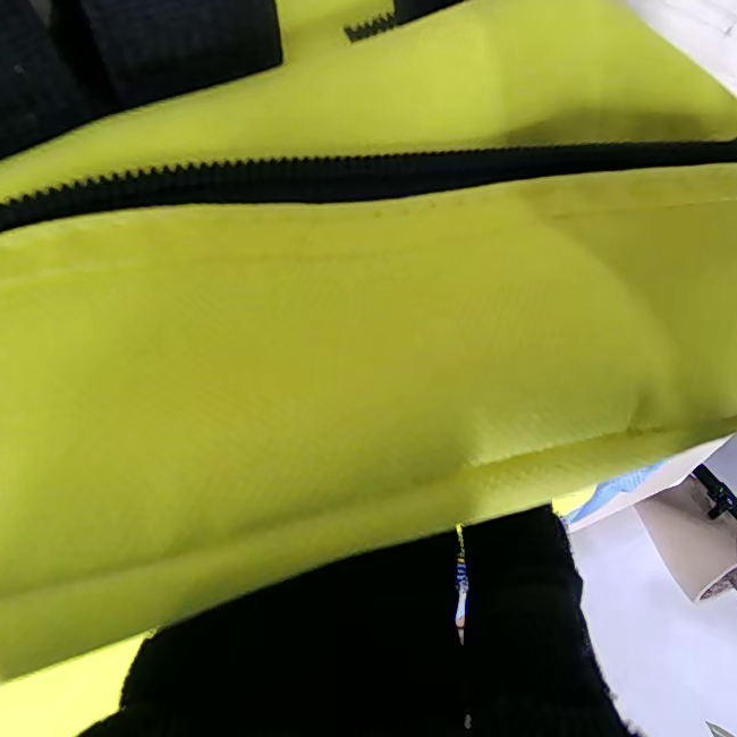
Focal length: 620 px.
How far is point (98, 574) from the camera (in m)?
0.076
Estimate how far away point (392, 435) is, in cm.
8.5
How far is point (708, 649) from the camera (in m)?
0.725
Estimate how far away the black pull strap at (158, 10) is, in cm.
8.4
